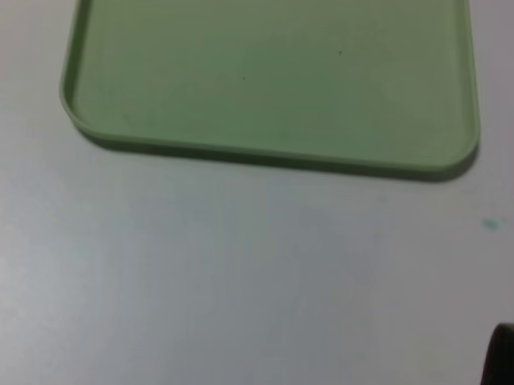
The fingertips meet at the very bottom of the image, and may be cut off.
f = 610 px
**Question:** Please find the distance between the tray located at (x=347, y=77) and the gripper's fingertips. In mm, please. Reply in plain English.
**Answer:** I estimate 318 mm.

